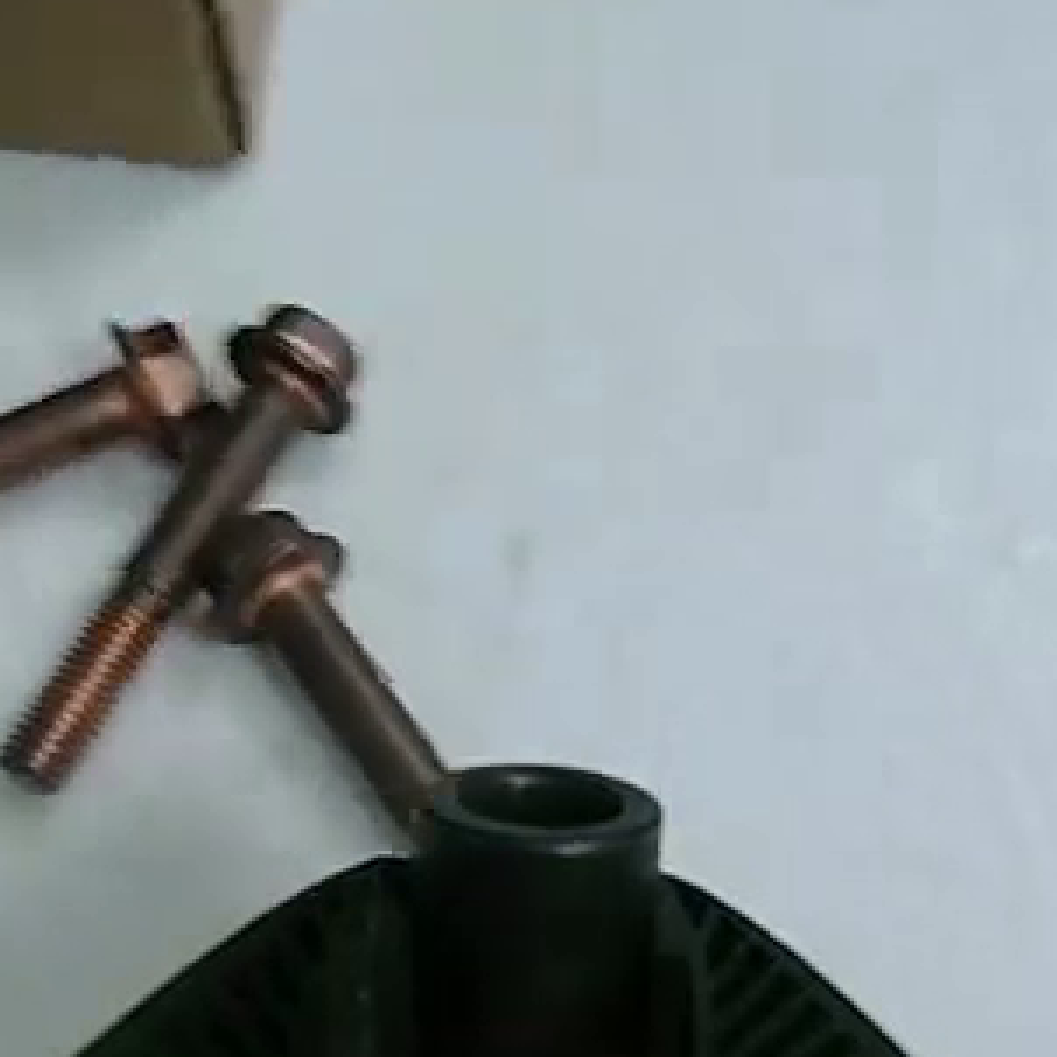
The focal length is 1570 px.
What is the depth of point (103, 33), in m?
0.226
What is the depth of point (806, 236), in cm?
24.9
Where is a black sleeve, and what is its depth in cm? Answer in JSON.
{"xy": [523, 1034], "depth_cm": 12.6}
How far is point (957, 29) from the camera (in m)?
0.268
